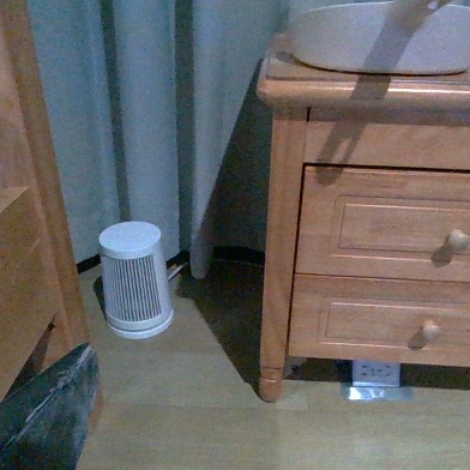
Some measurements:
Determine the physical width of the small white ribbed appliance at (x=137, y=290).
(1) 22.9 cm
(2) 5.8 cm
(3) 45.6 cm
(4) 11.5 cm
4
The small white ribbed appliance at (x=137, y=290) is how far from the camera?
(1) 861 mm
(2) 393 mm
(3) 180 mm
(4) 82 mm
1
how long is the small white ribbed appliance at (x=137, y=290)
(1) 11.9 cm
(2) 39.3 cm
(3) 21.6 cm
3
